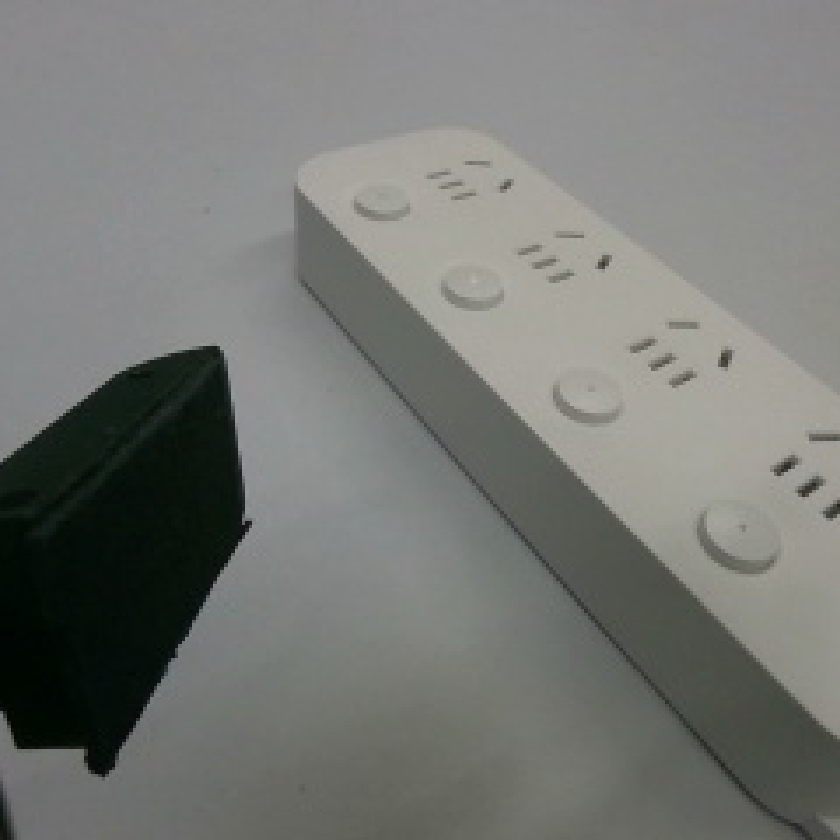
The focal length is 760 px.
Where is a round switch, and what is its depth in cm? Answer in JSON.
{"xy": [736, 537], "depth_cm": 13.7}
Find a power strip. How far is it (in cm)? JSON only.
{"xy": [656, 446], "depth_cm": 15.4}
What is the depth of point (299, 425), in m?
0.188
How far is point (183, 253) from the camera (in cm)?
23.0
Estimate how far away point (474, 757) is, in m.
0.137
